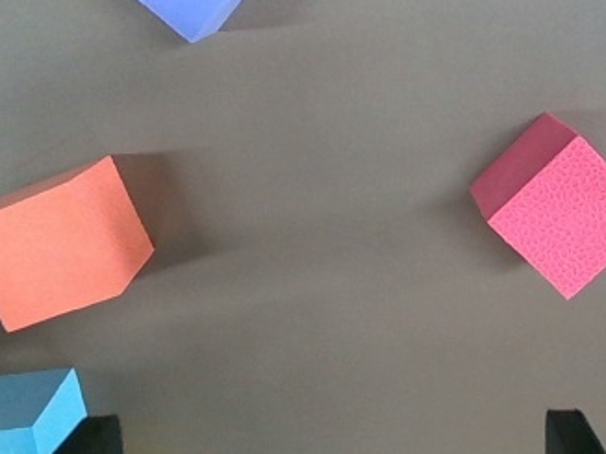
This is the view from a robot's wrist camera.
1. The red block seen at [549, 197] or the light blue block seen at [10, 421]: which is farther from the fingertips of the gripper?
the light blue block
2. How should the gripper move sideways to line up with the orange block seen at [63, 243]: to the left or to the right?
left
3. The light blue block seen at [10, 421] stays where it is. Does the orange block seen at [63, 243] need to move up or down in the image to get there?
down
